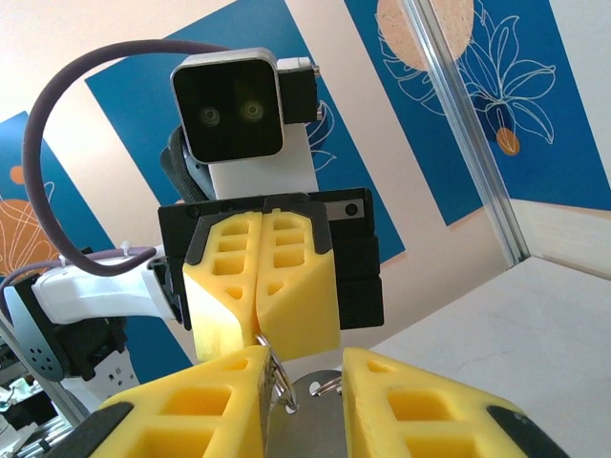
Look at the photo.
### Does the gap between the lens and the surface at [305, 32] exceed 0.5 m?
Yes

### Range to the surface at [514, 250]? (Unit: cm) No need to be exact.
Around 86 cm.

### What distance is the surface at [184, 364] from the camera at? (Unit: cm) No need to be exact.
Roughly 82 cm.

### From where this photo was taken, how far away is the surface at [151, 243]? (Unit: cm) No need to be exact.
Around 77 cm.

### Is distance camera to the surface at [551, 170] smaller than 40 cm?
No

